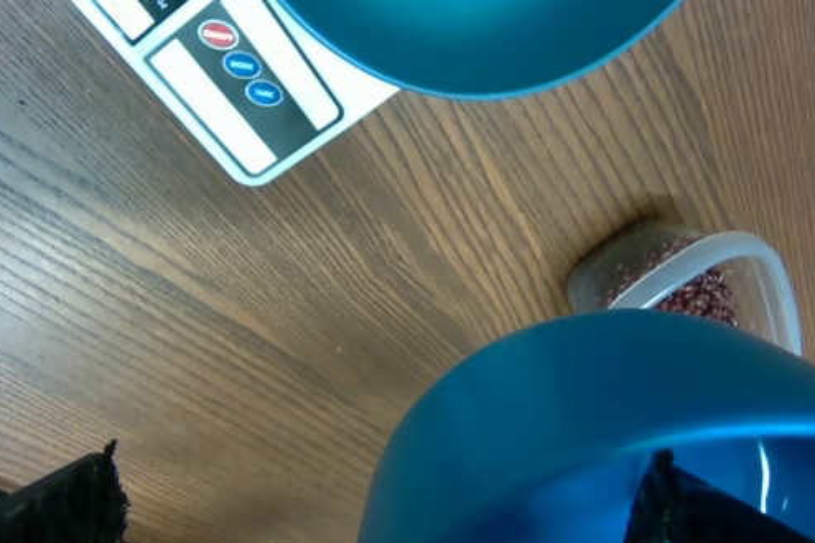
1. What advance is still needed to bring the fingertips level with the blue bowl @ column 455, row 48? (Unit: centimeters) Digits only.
13.6
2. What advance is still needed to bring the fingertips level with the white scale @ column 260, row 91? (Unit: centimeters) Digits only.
17.8
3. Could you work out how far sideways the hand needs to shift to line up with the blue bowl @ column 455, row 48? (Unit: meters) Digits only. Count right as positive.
+0.025
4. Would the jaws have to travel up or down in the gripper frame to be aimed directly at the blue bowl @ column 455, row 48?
up
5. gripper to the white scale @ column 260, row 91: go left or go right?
left
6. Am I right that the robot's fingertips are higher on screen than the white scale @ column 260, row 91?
no
